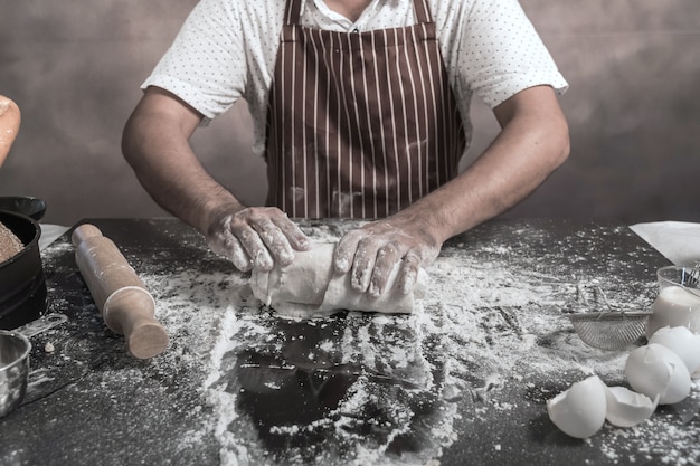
The length of the floured dough at column 327, row 287 is about 19.9 cm.
The wooden rolling pin at column 119, row 292 is roughly 5.5 cm across.
Of the wooden rolling pin at column 119, row 292 and the broken eggshell at column 579, row 408, the more distant from the viewpoint is the wooden rolling pin.
The broken eggshell at column 579, row 408 measures 5.0 cm across.
Measured in 3D, the distance from the floured dough at column 327, row 287 to the wooden rolling pin at column 119, row 292 is 23.5 cm.
